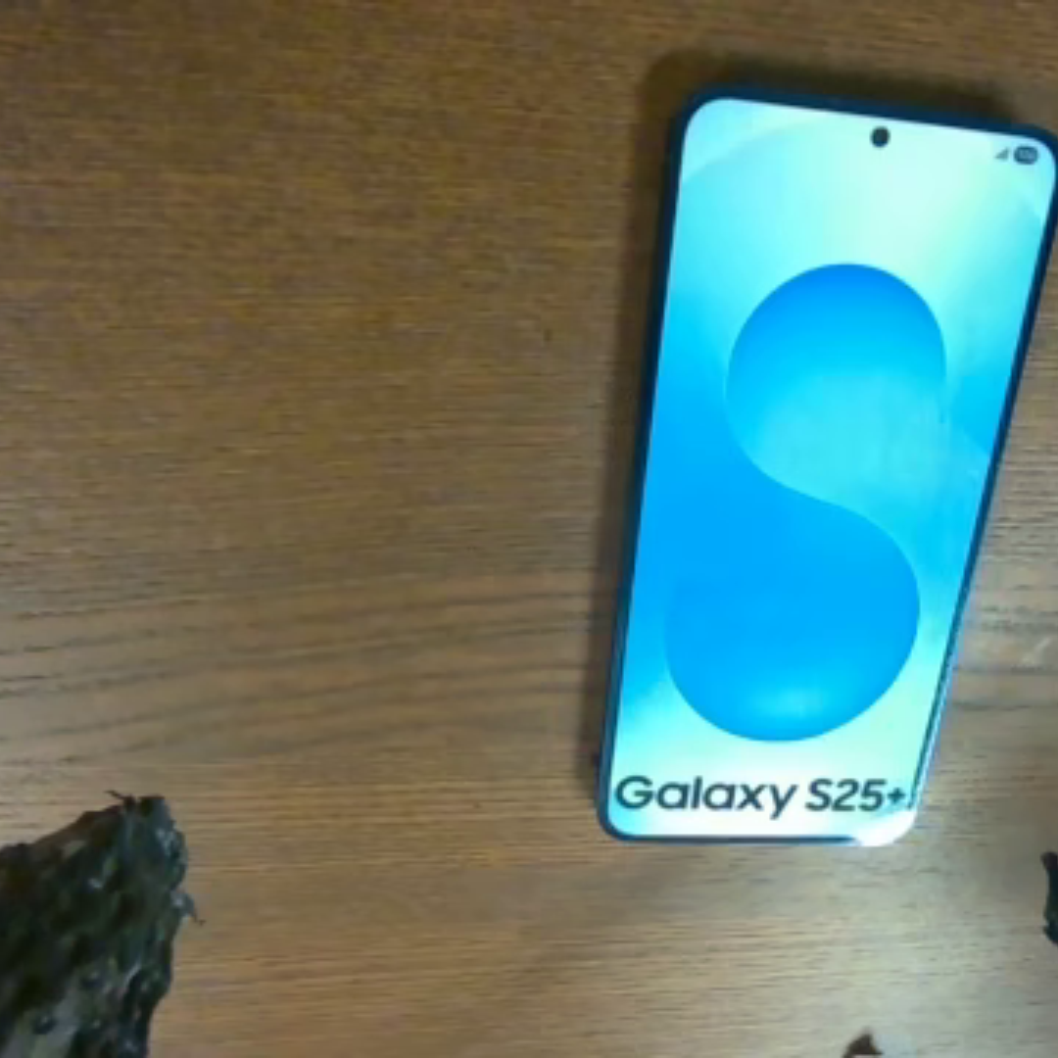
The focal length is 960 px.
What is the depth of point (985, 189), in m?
0.178
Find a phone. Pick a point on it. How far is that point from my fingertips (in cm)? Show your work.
Where the fingertips would meet: at (625, 868), depth: about 9.5 cm
Phone: at (859, 216), depth: about 17.7 cm
Ahead = object depth - fingertip depth = 17.7 - 9.5 = 8.2 cm
Right of the fingertips: about 4.3 cm
Down from the fingertips: about -9.2 cm
Straight-line distance = sqrt(ahead^2 + right^2 + down^2) = sqrt(8.2^2 + 4.3^2 + (-9.2)^2) = 13.1 cm
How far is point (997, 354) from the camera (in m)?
0.190
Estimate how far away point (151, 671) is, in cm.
19.6
